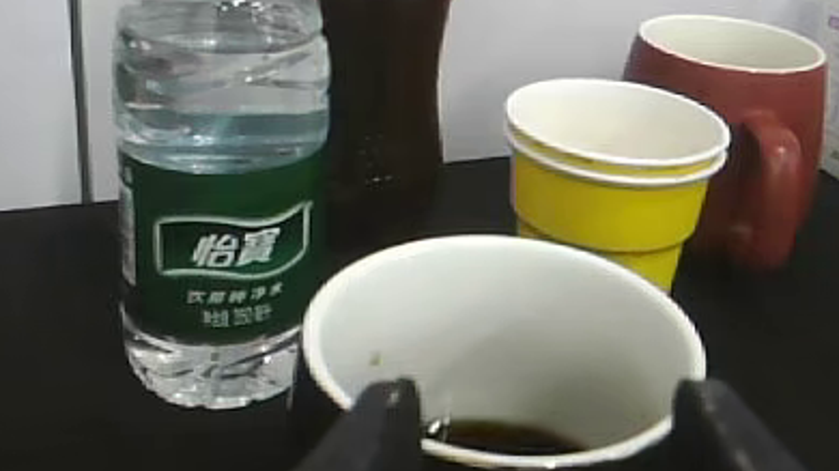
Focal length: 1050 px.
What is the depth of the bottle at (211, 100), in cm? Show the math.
Real span: about 5.6 cm
Edges: (115, 100), (325, 100)
Span in pixels = 325 - 115 = 210 px
Distance from the camera = focal length * real span / span in pixels = 1050 * 5.6 / 210 = 28.0 cm
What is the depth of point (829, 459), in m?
0.317
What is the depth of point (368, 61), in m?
0.380
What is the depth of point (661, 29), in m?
0.454
